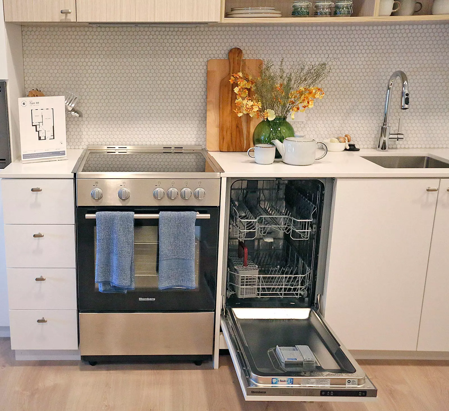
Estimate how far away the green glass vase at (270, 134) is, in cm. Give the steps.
Edges: (292, 127), (275, 157)
True size ≈ 17.3 cm
Size in the image = √((292 - 275)² + (157 - 127)²) = 34 px
Focal length ≈ 500 px
Depth = focal length × true size / size in the image = 500 × 17.3 / 34 = 254.4 cm
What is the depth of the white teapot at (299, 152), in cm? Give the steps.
Edges: (275, 146), (327, 146)
True size ≈ 24.0 cm
Size in the image = 327 - 275 = 52 px
Depth = focal length × true size / size in the image = 500 × 24.0 / 52 = 230.8 cm
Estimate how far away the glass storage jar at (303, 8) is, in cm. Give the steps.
Edges: (291, 6), (311, 6)
True size ≈ 9.8 cm
Size in the image = 311 - 291 = 20 px
Depth = focal length × true size / size in the image = 500 × 9.8 / 20 = 245.0 cm
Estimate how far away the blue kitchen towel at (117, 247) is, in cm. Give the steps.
Edges: (115, 211), (114, 292)
True size ≈ 35.0 cm
Size in the image = √((115 - 114)² + (292 - 211)²) = 81 px
Depth = focal length × true size / size in the image = 500 × 35.0 / 81 = 216.0 cm
